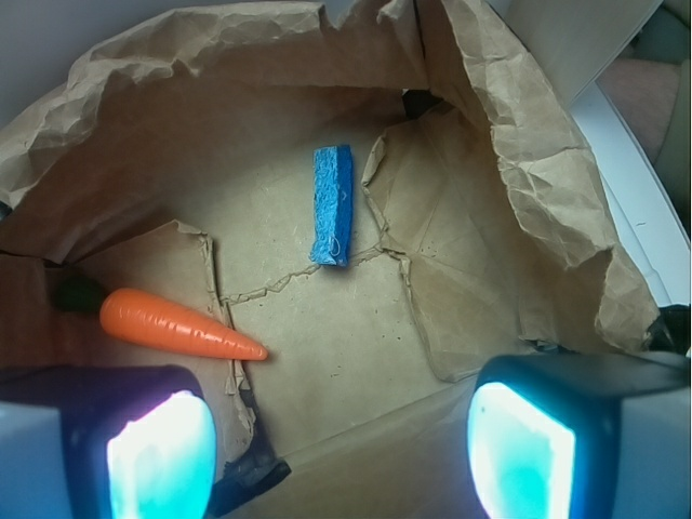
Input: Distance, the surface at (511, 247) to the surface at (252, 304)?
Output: 15.2cm.
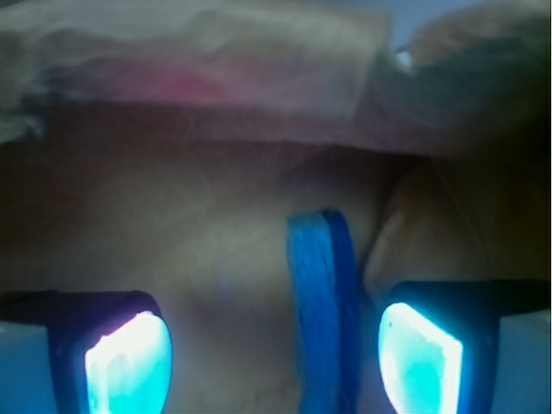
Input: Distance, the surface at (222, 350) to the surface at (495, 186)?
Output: 12.8cm.
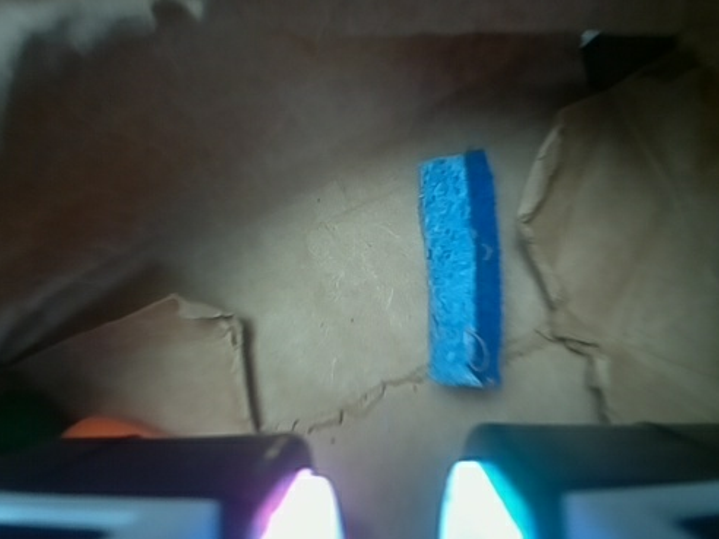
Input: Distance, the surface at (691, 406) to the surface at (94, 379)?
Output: 19.7cm.
